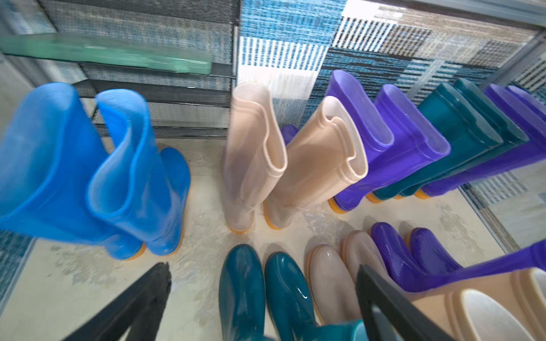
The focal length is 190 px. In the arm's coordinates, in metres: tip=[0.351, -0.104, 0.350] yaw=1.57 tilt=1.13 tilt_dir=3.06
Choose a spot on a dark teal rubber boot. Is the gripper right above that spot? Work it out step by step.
Dark teal rubber boot: at (241, 294)
Going straight down, the gripper lands at: (236, 307)
Error right in the picture ~ 0.008 m
Error up in the picture ~ 0.016 m
Picture right, in the arm's axes = (cos(yaw), sin(yaw)) = (cos(1.57), sin(1.57)) = (0.001, 1.000)
Picture up, in the arm's axes = (-sin(yaw), cos(yaw)) = (-1.000, 0.001)
Move = error right * picture right + error up * picture up = 0.008 * (0.001, 1.000) + 0.016 * (-1.000, 0.001) = (-0.016, 0.008) m
Target = tip + move = (0.351, -0.104) + (-0.016, 0.008) = (0.335, -0.096) m
Distance to move = sqrt((-0.016)**2 + 0.008**2) = 0.018 m
Lined up (within 0.02 m)? 0.018 < 0.02, so yes
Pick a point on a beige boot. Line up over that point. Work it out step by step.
Beige boot: at (249, 140)
Going straight down, the gripper lands at: (236, 307)
Error right in the picture ~ -0.005 m (as if seen from straight overhead; perspective puts the point's pixel right of the landing spot)
Error up in the picture ~ 0.191 m
Picture right, in the arm's axes = (cos(yaw), sin(yaw)) = (cos(1.57), sin(1.57)) = (0.001, 1.000)
Picture up, in the arm's axes = (-sin(yaw), cos(yaw)) = (-1.000, 0.001)
Move = error right * picture right + error up * picture up = -0.005 * (0.001, 1.000) + 0.191 * (-1.000, 0.001) = (-0.191, -0.005) m
Target = tip + move = (0.351, -0.104) + (-0.191, -0.005) = (0.160, -0.109) m
Distance to move = sqrt((-0.191)**2 + (-0.005)**2) = 0.191 m
Already lined up (within 0.02 m)? 0.191 >= 0.02, so no
